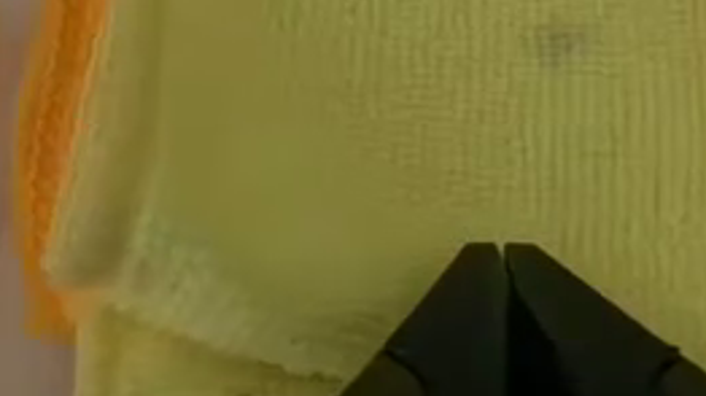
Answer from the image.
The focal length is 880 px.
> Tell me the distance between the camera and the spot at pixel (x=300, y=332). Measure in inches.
5 inches
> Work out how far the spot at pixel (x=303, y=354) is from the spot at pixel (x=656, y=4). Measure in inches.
3 inches
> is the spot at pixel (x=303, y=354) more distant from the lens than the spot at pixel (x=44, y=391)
No
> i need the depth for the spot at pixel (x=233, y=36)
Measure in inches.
5 inches
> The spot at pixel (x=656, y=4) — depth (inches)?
5 inches
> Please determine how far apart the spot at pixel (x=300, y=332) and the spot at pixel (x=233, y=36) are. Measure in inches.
2 inches
